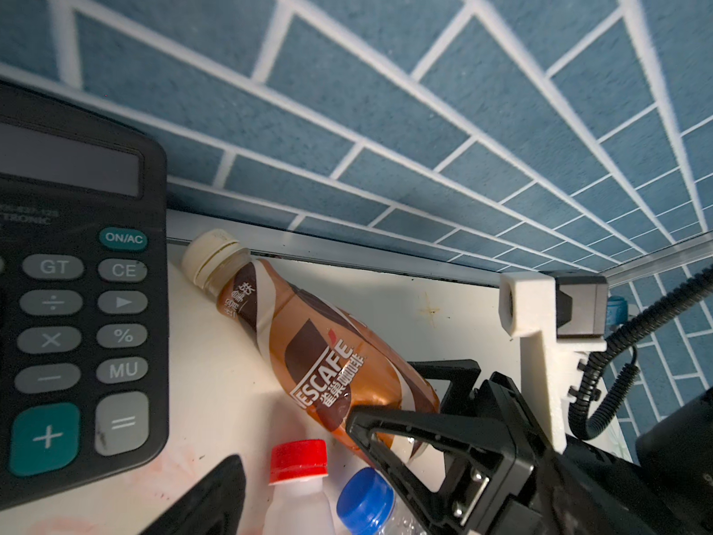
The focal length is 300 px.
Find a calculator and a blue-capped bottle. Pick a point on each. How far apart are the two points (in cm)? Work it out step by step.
Calculator: pixel (70, 175), depth ≈ 13.3 cm
Blue-capped bottle: pixel (370, 509), depth ≈ 16.3 cm
Offset in the image plane ≈ 20.6 cm
Depth offset = 16.3 − 13.3 = 3.0 cm
Distance = √(offset in the image plane² + depth offset²) = √(20.6² + 3.0²) = 20.8 cm
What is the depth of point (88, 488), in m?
0.13
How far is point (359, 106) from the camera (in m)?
0.16
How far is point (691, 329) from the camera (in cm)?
53.9
